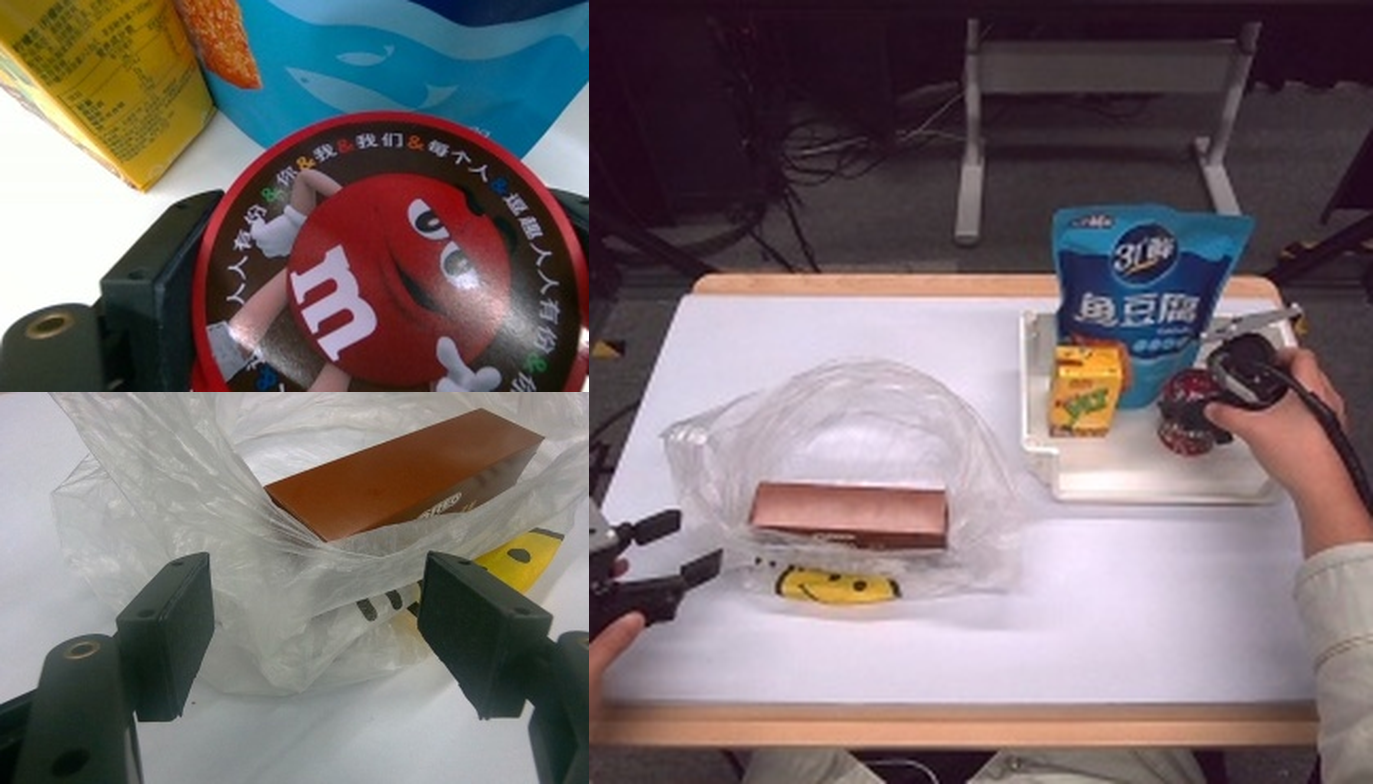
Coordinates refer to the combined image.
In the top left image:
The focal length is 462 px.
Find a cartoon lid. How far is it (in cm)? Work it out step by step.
Pixel: (390, 282)
Edge pixels: (195, 275), (588, 275)
Apparent size = 588 - 195 = 393 px
Actual size ≈ 6.5 cm
Distance = focal length × actual size / apparent size = 462 × 6.5 / 393 = 7.6 cm
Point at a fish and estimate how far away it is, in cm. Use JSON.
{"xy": [444, 28], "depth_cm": 8.9}
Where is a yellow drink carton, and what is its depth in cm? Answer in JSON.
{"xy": [60, 49], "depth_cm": 9.9}
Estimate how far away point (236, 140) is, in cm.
17.0
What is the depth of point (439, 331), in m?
0.072
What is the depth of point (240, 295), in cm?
7.5
